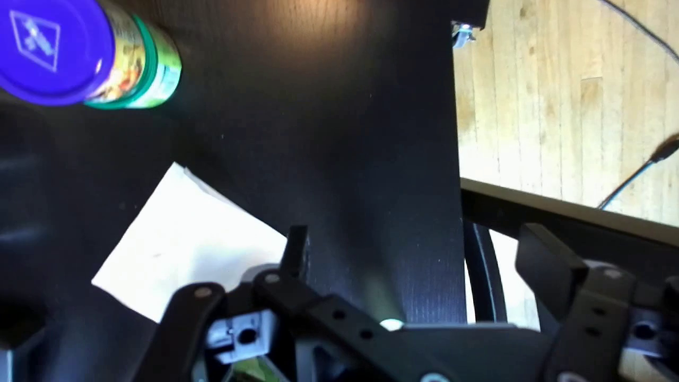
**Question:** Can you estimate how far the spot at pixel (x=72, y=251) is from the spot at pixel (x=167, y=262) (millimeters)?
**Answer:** 101

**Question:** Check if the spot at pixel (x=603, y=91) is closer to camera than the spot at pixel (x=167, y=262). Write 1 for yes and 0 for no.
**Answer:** 0

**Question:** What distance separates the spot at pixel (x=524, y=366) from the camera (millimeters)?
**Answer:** 83

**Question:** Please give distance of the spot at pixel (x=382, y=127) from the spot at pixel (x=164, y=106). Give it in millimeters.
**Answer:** 223

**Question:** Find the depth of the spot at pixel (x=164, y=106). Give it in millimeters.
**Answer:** 393

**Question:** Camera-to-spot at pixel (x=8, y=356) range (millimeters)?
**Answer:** 393

